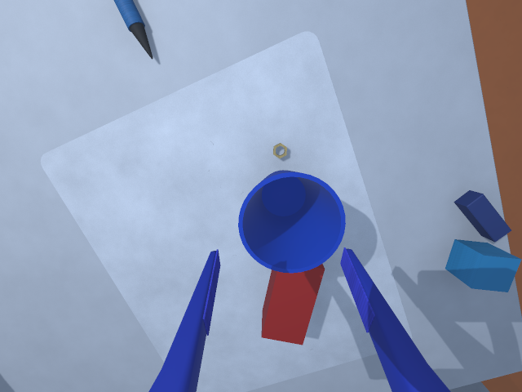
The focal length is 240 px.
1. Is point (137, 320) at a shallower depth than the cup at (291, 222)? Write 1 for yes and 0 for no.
0
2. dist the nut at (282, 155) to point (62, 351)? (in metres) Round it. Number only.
0.37
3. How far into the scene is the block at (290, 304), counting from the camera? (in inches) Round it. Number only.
9
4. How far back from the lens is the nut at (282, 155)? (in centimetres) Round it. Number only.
23
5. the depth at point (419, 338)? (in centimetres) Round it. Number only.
28
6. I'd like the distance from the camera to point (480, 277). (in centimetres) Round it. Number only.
22
